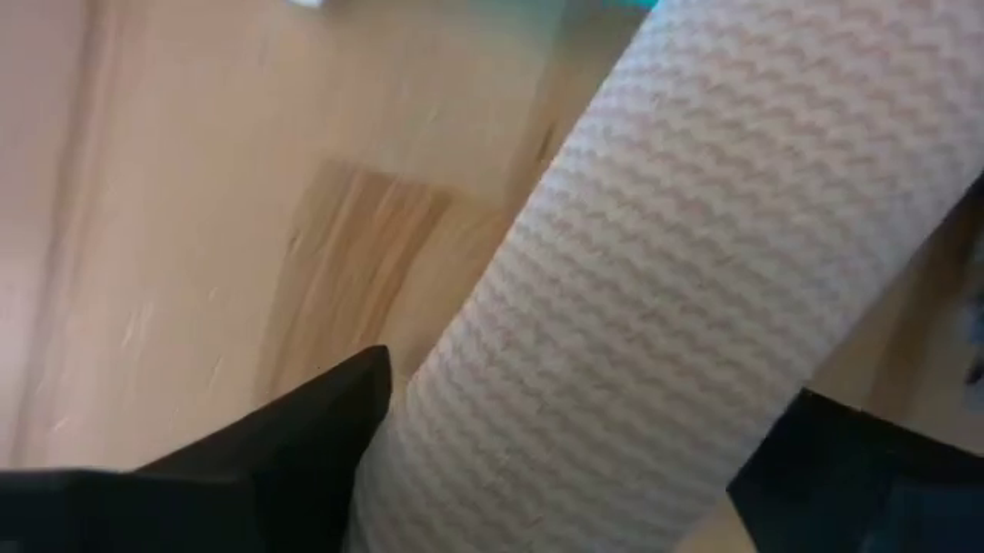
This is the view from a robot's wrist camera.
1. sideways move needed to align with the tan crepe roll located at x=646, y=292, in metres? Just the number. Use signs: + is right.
0.010
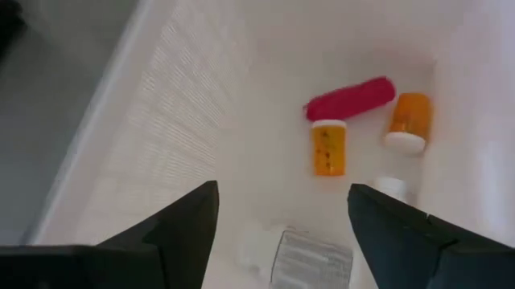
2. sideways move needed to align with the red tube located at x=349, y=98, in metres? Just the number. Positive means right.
0.110
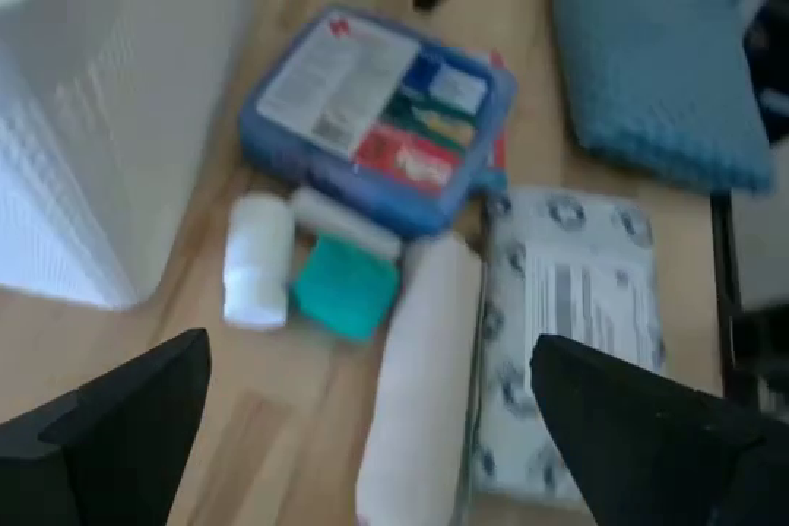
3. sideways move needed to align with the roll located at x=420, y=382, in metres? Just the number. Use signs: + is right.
0.041
